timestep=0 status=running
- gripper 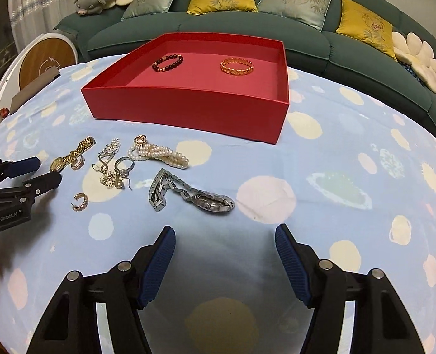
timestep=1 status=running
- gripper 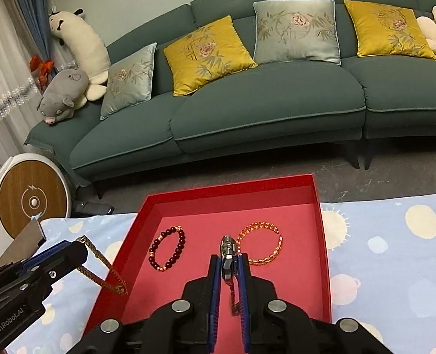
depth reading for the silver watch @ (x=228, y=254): 121 millimeters
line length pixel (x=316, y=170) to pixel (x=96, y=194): 1347 millimeters
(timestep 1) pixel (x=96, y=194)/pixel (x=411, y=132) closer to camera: Pixel (x=411, y=132)
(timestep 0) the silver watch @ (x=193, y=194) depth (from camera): 145 millimeters
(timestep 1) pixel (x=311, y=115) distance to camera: 687 millimeters
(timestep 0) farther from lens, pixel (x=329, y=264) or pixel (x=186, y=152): Pixel (x=186, y=152)
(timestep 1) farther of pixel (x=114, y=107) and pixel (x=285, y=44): Pixel (x=114, y=107)
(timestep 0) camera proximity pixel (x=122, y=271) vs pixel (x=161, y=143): Pixel (x=122, y=271)
